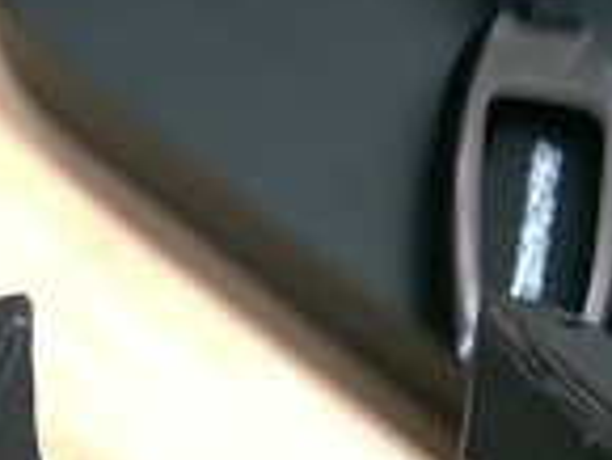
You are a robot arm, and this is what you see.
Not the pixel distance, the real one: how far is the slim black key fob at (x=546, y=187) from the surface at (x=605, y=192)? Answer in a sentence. The 3D distance between the slim black key fob at (x=546, y=187) and the surface at (x=605, y=192) comes to 12 millimeters.
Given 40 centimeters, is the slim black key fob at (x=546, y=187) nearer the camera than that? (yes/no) yes
